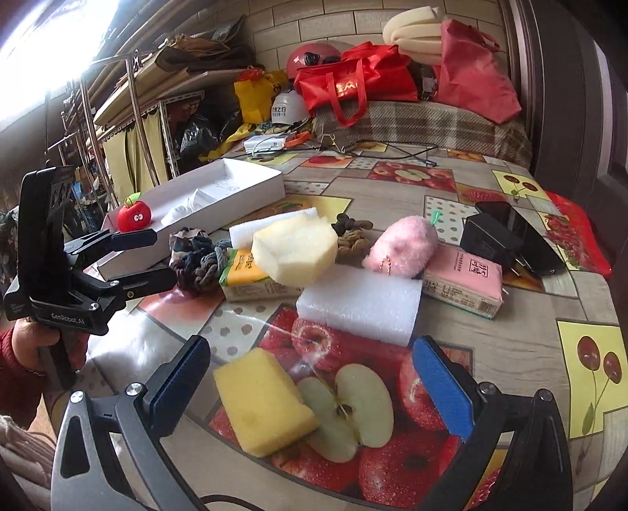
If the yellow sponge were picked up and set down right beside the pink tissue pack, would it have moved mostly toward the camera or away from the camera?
Away from the camera.

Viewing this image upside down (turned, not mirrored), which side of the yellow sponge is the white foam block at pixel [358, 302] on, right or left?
Left.

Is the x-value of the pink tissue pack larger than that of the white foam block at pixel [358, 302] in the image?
Yes.

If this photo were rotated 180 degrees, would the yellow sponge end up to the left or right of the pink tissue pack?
Right.

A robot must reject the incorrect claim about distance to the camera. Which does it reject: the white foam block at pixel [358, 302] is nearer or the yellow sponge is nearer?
The white foam block is nearer.

